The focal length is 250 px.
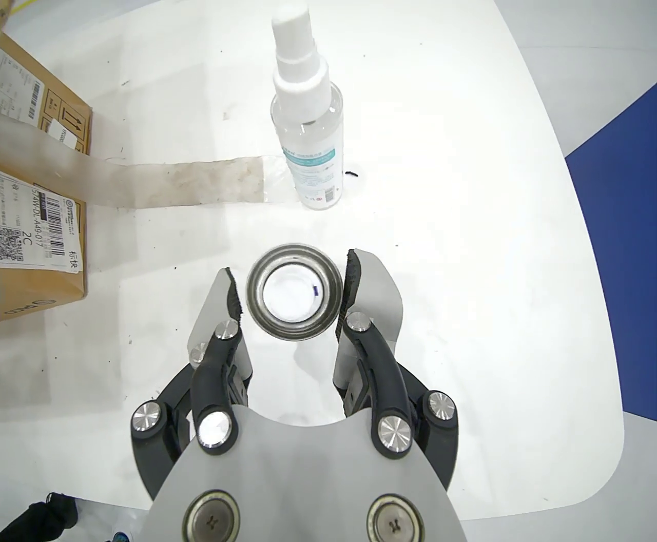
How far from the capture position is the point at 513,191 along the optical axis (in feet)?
0.637

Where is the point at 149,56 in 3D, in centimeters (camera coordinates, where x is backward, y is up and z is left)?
(-28.1, 25.9, 21.1)

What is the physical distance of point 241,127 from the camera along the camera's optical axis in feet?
0.792

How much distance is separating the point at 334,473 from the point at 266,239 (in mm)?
183

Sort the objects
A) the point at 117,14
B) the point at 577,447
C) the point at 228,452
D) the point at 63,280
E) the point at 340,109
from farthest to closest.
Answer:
the point at 117,14
the point at 63,280
the point at 577,447
the point at 340,109
the point at 228,452

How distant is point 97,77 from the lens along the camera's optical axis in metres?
0.288

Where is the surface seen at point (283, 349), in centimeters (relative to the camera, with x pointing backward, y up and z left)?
(-19.6, -6.6, 3.0)

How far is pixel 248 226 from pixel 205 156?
92 mm

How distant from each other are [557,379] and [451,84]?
0.860 feet

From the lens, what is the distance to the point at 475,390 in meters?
0.173

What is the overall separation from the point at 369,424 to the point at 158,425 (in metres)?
0.058

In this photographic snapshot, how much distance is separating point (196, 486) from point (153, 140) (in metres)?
0.312

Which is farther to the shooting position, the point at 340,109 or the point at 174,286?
the point at 174,286

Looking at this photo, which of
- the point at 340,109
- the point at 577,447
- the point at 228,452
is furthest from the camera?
the point at 577,447

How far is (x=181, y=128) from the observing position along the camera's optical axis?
9.92 inches

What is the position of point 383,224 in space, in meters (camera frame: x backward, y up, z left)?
(-0.204, 0.034, -0.051)

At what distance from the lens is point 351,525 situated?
46 millimetres

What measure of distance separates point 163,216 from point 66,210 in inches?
3.88

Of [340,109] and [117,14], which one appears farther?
[117,14]

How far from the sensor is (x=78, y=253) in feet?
0.767

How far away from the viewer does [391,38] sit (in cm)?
23.8

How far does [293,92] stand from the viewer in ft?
0.356

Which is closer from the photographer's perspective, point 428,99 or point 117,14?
point 428,99
